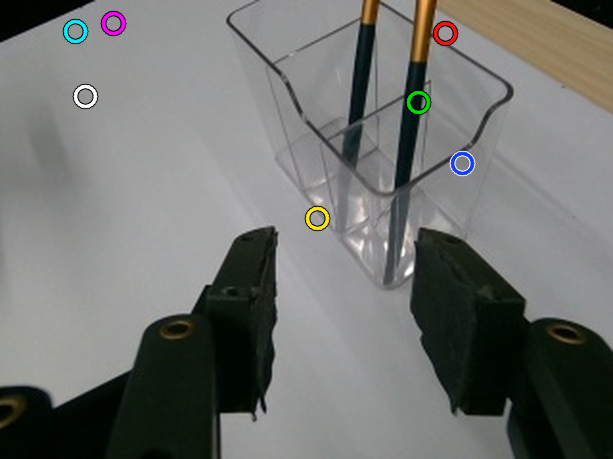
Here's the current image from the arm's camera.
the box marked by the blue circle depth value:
163 mm.
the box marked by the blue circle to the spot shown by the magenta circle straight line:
414 mm.
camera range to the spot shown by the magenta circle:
426 mm.
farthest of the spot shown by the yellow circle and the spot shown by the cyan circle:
The spot shown by the cyan circle.
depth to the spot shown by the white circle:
371 mm.
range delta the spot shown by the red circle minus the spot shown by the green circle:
154 mm.
